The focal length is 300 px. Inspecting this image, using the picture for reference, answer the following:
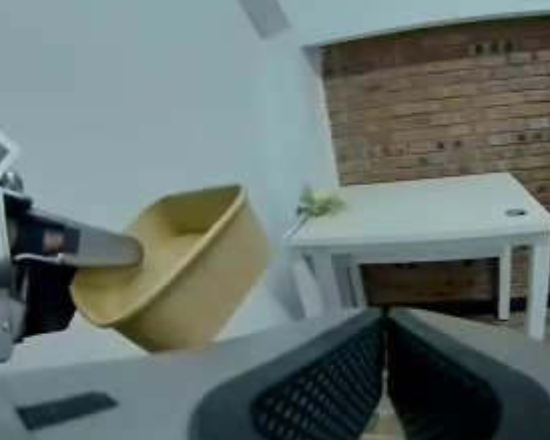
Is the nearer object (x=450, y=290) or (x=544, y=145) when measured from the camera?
(x=544, y=145)

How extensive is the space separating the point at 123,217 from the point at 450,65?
128.7cm

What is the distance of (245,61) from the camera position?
114.4cm

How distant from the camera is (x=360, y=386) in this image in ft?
0.319

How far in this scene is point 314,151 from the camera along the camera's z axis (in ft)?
4.247

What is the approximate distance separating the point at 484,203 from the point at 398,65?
741mm

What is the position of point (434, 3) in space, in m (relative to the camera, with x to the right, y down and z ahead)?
(0.551, -0.831, 0.855)

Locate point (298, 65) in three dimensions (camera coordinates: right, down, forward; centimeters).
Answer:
(6.5, -63.6, 118.0)

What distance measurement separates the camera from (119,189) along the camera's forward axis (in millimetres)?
753

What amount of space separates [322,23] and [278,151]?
58.3 centimetres

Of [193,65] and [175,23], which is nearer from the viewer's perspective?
[175,23]

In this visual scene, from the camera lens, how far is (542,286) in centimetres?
64.3

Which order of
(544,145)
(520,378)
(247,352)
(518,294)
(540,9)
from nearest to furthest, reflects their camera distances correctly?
(520,378), (247,352), (540,9), (544,145), (518,294)

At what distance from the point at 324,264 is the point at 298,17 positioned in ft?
3.441

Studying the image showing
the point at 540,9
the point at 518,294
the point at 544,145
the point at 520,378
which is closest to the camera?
the point at 520,378

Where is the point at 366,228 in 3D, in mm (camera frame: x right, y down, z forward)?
(267, 29, 886)

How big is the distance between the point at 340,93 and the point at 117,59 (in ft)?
3.091

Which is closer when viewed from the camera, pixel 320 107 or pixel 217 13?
pixel 217 13

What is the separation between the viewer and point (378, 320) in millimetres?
100

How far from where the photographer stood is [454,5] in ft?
2.690

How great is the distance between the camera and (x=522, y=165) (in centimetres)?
99.4

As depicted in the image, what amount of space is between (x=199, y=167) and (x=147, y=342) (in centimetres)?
85.2

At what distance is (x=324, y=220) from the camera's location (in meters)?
1.048
